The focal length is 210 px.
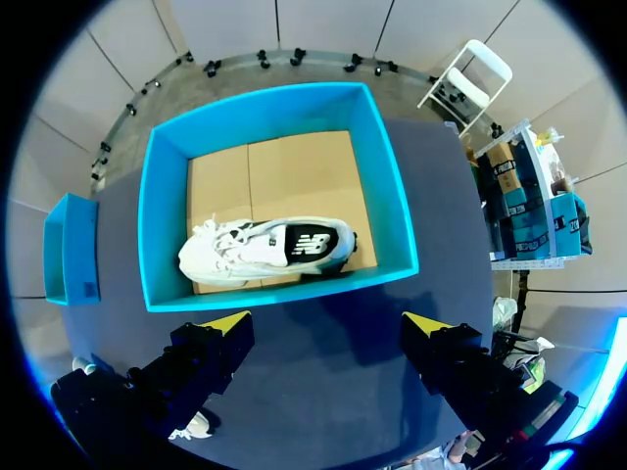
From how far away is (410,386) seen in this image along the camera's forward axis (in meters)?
0.350

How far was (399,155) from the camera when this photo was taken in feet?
1.321

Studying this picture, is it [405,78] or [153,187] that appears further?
[405,78]

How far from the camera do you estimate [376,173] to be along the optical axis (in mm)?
300

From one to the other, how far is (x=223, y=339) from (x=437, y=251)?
0.417m

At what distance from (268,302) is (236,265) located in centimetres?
8.0

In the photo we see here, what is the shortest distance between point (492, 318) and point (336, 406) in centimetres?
44.5

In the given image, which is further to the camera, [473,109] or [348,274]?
[473,109]

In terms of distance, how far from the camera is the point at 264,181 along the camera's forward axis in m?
0.365

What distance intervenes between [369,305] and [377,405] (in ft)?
0.822

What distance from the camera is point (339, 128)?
38.2 centimetres

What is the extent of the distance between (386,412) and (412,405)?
0.069m

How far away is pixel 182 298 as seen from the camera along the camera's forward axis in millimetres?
283

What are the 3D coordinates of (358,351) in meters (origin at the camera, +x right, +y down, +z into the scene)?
(0.058, 0.210, 0.351)

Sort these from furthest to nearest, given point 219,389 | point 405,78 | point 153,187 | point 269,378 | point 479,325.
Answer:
point 405,78 → point 479,325 → point 269,378 → point 153,187 → point 219,389

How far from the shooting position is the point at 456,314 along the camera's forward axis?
14.83 inches

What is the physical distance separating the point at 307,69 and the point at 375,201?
1716 millimetres

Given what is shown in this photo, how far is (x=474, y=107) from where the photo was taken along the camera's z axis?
1.456 meters

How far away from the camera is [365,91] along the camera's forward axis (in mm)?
257

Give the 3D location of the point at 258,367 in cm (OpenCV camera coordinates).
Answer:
(-13.5, 24.6, 33.0)

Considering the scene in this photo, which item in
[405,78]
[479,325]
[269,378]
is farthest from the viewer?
[405,78]

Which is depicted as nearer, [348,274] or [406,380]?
[348,274]

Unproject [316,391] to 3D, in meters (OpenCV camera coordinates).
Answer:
(-0.021, 0.302, 0.334)
